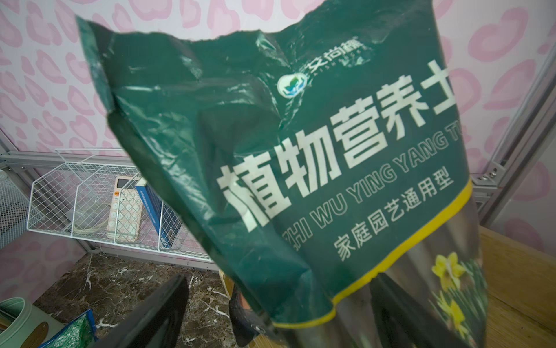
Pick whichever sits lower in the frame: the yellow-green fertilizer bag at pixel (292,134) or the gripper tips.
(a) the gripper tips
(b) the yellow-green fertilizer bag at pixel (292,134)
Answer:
(a)
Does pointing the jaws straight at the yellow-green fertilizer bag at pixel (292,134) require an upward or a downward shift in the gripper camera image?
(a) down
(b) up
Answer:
(b)
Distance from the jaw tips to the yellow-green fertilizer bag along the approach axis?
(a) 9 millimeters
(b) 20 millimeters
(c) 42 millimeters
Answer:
(c)
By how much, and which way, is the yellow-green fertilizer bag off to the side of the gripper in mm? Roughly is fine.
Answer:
Right 8 millimeters.
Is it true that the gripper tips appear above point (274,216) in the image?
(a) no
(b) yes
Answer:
(a)
